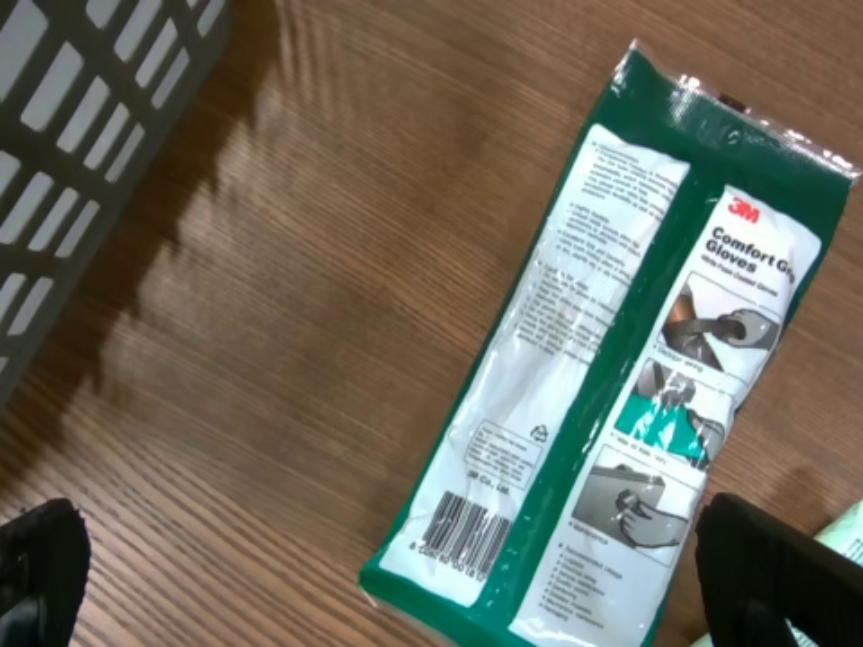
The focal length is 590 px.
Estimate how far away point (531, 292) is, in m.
0.278
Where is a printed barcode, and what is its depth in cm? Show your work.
Position in the image: (466, 532)
Edges: (432, 521), (499, 551)
Span in the image = sqrt((499 - 432)**2 + (551 - 521)**2) = 73 px
Physical span ~ 3.5 cm
Depth = focal length * physical span / span in the image = 590 * 3.5 / 73 = 28.3 cm
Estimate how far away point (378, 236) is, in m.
0.292
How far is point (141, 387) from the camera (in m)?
0.284
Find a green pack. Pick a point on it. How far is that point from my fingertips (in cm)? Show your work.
Where the fingertips would meet: pixel (389, 531), depth ~ 9.5 cm
Green pack: pixel (525, 558), depth ~ 27.1 cm
Ahead = object depth - fingertip depth = 27.1 - 9.5 = 17.6 cm
Right of the fingertips ~ 6.2 cm
Down from the fingertips ~ 7.5 cm
Straight-line distance = sqrt(ahead**2 + right**2 + down**2) = sqrt(17.6**2 + 6.2**2 + 7.5**2) = 20.1 cm
